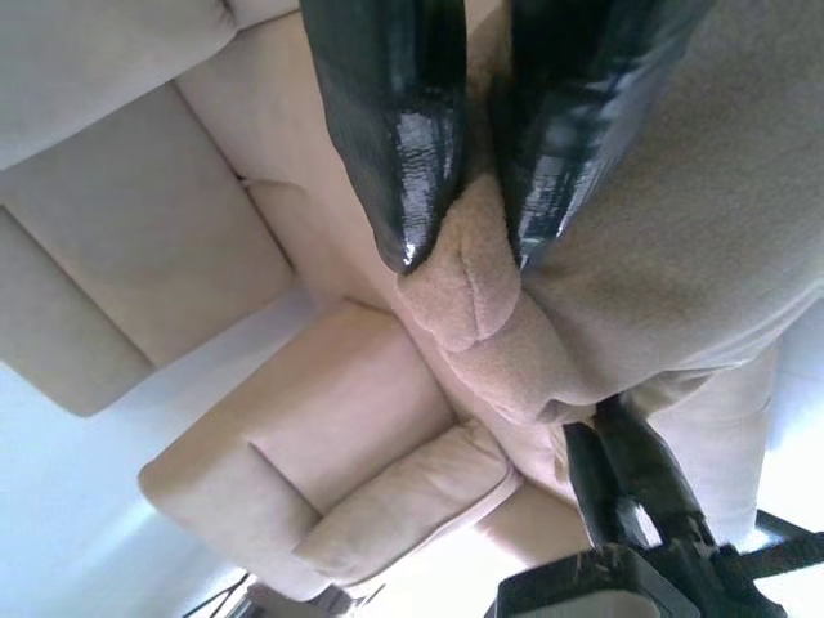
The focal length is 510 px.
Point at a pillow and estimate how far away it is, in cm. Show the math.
Pixel: (444, 486)
Edge pixels: (314, 568), (499, 452)
Size in the image = √((499 − 314)² + (568 − 452)²) = 218 px
Actual size ≈ 46.5 cm
Distance = focal length × actual size ÷ size in the image = 510 × 46.5 ÷ 218 = 108.8 cm
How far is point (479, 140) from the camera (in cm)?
6.9
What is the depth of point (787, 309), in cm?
12.4
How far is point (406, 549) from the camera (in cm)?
110.5
